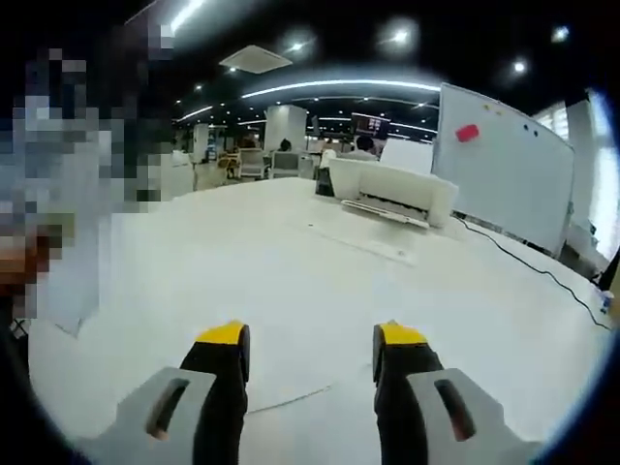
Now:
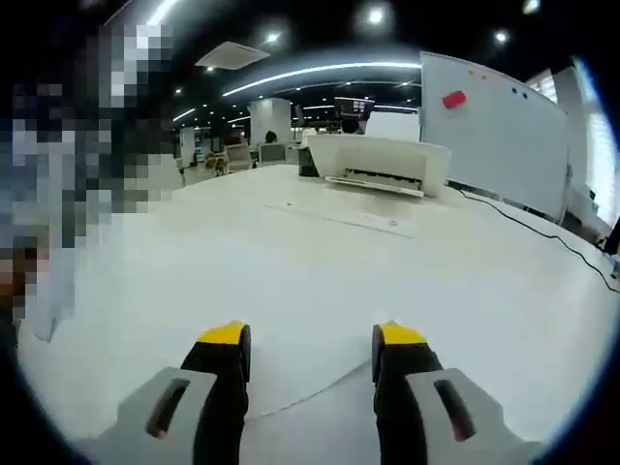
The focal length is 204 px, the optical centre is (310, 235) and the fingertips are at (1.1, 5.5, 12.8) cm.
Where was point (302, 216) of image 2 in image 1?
[314, 235]
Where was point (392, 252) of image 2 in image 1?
[396, 277]
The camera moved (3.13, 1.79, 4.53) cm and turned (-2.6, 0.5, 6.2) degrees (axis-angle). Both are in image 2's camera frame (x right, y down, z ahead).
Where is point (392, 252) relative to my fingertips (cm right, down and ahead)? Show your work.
Same point in image 1: (396, 277)
Lens distortion: small
With the camera's turn undone = (396, 277) rotated by (2.6, -0.5, -6.2) degrees = (397, 258)
Parallax in y = 258 − 252 = 6 px, too small to triangulate
Depth by eye ≈ 23.5 cm
Right of the camera ≈ 10.0 cm
Down from the camera ≈ 2.1 cm
Offset = (right, down, depth) − fingertips = (10.0, 2.1, 23.5) − (1.1, 5.5, 12.8) = (8.9, -3.4, 10.7) cm
Between the fingers? no
